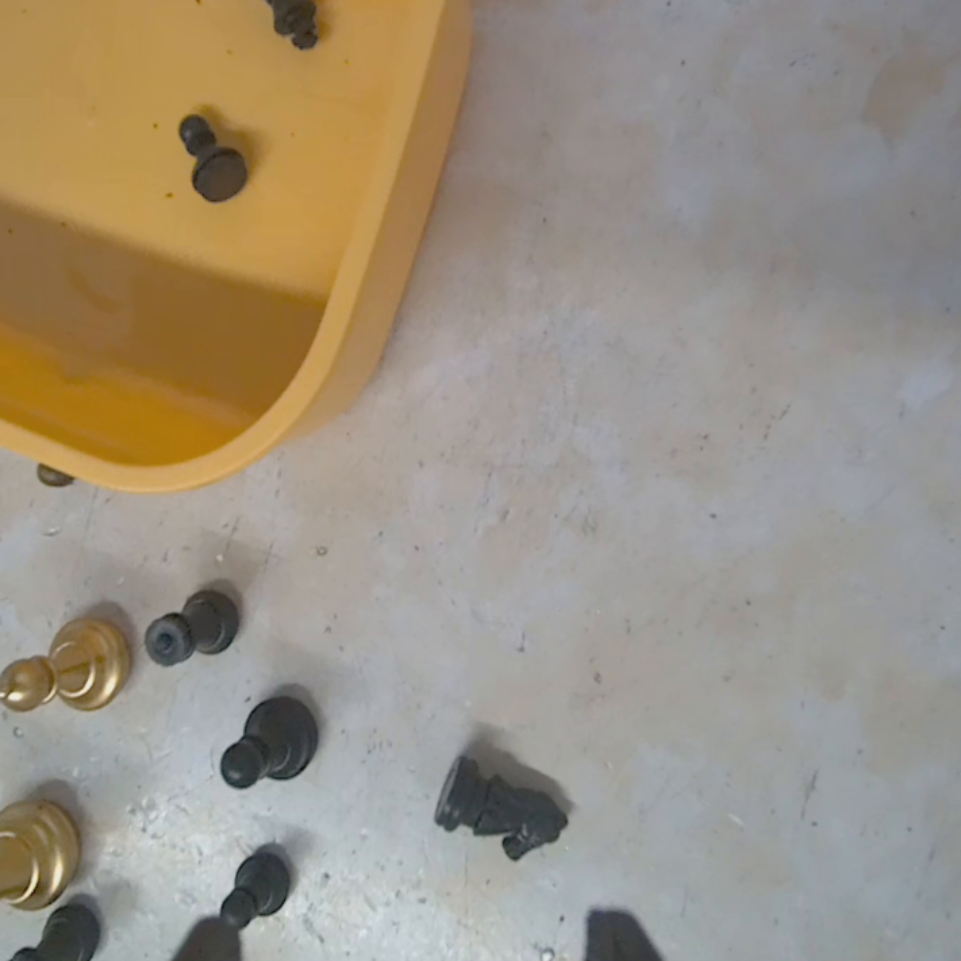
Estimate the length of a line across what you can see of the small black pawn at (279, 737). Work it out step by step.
Physical size ~ 2.8 cm
Opposite edges: (244, 788), (302, 704)
Size in pixels = sqrt((302 - 244)**2 + (788 - 704)**2) = 102 px
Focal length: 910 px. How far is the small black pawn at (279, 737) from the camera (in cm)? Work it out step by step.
Distance from the camera = focal length * physical size / size in pixels = 910 * 2.8 / 102 = 25.0 cm
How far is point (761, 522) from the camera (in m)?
0.224
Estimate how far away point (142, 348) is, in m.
0.269
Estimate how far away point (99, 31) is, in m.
0.277
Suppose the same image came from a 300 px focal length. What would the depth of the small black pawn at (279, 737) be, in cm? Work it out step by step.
Distance from the camera = focal length * physical size / size in pixels = 300 * 2.8 / 102 = 8.2 cm
